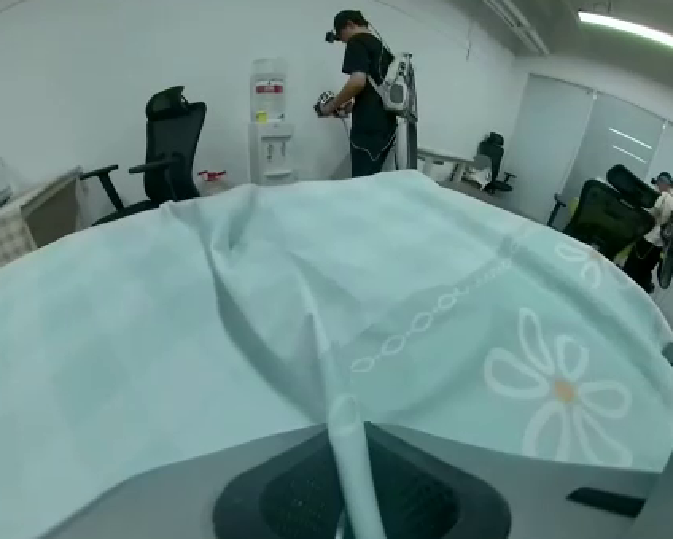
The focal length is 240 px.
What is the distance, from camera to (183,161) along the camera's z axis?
1.174 m

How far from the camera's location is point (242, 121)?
173.6 centimetres

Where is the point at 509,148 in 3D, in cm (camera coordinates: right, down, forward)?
(279.9, -209.9, 327.7)

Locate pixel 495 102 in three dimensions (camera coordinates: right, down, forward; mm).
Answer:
(2288, -2583, 2849)

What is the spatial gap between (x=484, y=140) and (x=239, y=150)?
3.549 metres

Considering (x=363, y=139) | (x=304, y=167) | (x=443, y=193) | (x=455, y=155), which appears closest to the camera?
(x=443, y=193)

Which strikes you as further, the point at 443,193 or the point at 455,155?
the point at 455,155

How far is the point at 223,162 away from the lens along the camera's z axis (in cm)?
182.7

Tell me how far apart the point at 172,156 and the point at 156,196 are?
261 millimetres

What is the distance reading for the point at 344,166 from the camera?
94.45 inches

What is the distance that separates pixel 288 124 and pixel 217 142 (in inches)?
22.49

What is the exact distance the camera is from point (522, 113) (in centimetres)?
292.9

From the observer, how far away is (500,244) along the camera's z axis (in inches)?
11.28

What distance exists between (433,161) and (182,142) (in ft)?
5.989

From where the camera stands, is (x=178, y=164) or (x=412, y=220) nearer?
(x=412, y=220)

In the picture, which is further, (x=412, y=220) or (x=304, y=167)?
(x=304, y=167)

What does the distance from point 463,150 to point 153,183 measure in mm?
3733

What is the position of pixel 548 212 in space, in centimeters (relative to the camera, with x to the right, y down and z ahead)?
(320.5, -99.1, 292.8)

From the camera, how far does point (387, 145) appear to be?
4.596 feet

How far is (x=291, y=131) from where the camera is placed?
5.752 feet

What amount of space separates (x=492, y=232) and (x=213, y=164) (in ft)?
6.797

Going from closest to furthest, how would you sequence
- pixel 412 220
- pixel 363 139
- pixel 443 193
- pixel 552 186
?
1. pixel 412 220
2. pixel 443 193
3. pixel 363 139
4. pixel 552 186

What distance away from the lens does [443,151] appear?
1.882m
